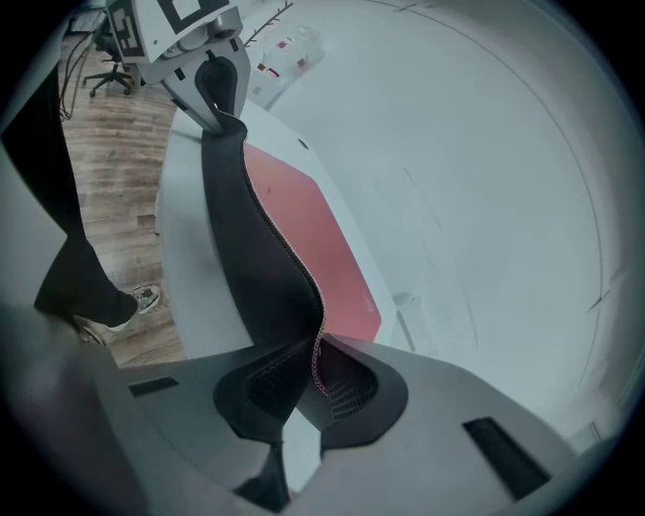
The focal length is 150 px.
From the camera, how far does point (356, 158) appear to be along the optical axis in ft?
2.25

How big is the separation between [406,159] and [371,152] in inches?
6.90

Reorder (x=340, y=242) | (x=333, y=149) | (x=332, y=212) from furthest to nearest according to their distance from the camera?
(x=333, y=149), (x=332, y=212), (x=340, y=242)

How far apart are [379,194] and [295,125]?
729mm

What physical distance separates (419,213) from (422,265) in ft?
0.79

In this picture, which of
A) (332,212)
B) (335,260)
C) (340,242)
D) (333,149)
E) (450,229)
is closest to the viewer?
(335,260)

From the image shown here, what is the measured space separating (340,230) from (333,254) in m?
0.13

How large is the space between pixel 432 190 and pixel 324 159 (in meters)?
0.58

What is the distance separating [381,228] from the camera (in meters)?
0.69

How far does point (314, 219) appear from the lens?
311 millimetres

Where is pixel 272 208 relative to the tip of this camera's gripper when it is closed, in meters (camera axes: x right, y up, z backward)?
(-0.066, 0.128, -0.108)

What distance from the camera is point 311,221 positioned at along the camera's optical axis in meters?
0.29

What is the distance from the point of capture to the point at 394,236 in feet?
2.20

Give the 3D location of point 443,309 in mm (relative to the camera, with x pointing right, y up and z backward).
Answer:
(595, -250, -603)

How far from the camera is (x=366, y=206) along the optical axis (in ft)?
2.31

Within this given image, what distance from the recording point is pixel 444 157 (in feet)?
1.64

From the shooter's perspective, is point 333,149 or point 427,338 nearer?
point 427,338

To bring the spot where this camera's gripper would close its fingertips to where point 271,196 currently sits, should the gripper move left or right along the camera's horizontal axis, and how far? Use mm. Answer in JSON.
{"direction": "left", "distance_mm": 72}

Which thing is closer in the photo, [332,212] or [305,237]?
[305,237]

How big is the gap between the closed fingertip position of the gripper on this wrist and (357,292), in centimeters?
22.2

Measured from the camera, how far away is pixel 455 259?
0.56 m

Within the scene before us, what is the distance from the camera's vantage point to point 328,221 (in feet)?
1.19

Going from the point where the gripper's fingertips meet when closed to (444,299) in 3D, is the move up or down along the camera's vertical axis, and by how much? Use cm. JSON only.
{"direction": "down", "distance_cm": 14.4}

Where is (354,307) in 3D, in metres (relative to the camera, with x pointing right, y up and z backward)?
(0.061, -0.092, -0.273)

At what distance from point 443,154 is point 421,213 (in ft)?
0.99

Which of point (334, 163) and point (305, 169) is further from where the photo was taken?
point (334, 163)

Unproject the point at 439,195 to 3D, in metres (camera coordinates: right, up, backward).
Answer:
(0.525, 0.283, -0.547)
